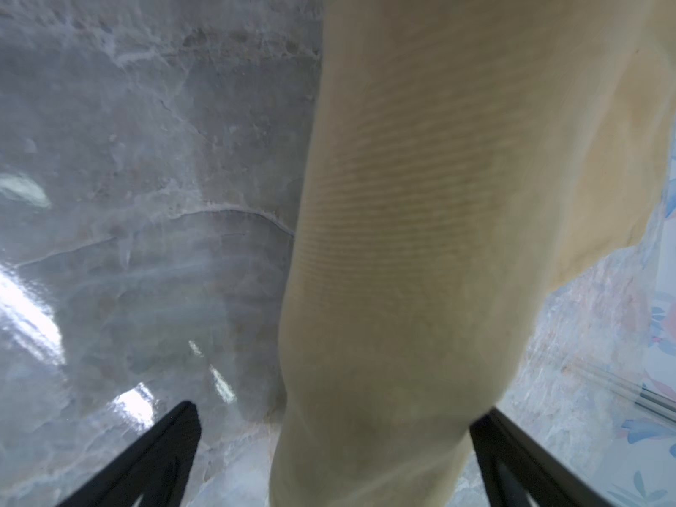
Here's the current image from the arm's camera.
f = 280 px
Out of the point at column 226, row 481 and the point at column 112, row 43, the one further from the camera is the point at column 226, row 481.
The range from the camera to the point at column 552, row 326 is 0.286 m.
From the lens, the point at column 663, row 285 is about 0.455 m away.
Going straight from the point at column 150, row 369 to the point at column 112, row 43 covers 0.102 m.
